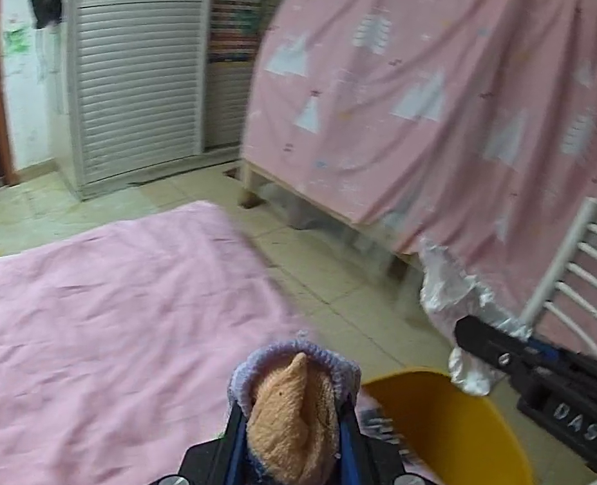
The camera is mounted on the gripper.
> Tell which is farther away: pixel (100, 313) or pixel (408, 261). Format: JSON
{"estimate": "pixel (408, 261)"}
> need distance pixel (408, 261) to pixel (216, 73)
Measure in centimeters. Format: JSON
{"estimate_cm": 158.7}
> Find the depth of pixel (580, 269). Measure in centimeters. Format: JSON
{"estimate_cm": 46.9}
> Can you tell if pixel (216, 73) is more than 100 centimetres away from the camera? Format: JSON
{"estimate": true}
> depth of pixel (498, 156)
Measure in centimeters. Format: JSON
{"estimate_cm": 117.9}
> Tell me if pixel (579, 413) is nearer to the camera than 30 centimetres. Format: JSON
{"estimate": true}
